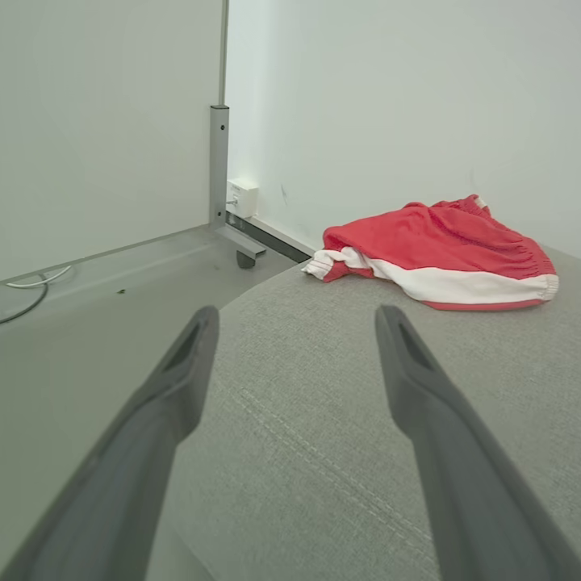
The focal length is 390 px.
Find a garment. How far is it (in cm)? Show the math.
Location: (441, 255)
Endpoints: (321, 249), (547, 254)
Size in pixels = √((547 - 321)² + (254 - 249)²) = 226 px
Real size ≈ 21.5 cm
Depth = focal length × real size / size in pixels = 390 × 21.5 / 226 = 37.1 cm
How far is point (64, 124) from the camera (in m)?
0.681
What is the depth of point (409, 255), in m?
0.384
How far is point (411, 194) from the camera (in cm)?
79.9
